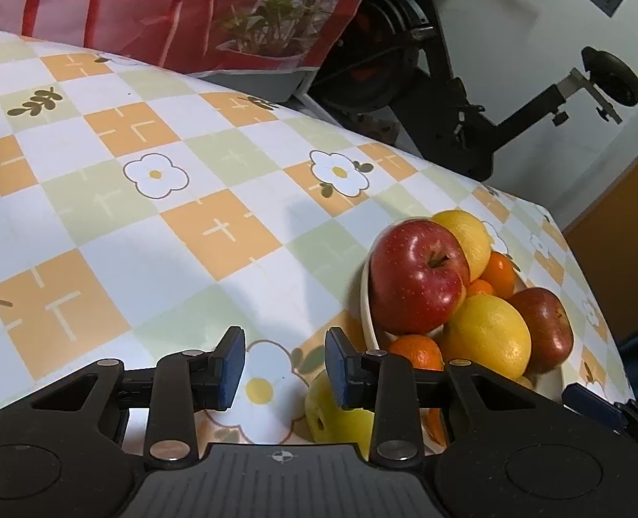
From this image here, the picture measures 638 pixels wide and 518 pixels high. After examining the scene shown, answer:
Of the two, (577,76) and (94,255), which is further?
(577,76)

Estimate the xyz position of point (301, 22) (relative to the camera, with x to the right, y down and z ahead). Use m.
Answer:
(-0.035, -0.649, 0.922)

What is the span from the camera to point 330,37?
105.5cm

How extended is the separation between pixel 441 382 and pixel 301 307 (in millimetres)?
130

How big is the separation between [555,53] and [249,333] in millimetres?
1367

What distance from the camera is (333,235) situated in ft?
0.882

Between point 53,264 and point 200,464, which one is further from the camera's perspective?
point 53,264

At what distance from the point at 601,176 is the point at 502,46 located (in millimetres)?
565

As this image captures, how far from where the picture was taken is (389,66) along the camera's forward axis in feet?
3.661

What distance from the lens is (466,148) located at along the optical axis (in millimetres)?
1091

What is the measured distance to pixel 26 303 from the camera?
142 millimetres

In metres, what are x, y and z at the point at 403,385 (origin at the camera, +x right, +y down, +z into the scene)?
(0.020, 0.030, 0.087)

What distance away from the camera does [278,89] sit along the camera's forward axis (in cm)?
112.8

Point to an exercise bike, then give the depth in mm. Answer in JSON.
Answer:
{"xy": [429, 108], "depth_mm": 1140}

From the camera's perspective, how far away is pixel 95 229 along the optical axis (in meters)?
0.184

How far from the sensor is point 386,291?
0.662ft

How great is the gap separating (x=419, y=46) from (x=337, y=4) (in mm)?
289

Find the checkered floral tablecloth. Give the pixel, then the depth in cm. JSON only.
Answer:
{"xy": [85, 207], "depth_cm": 18.8}

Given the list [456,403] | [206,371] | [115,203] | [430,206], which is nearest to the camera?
[456,403]
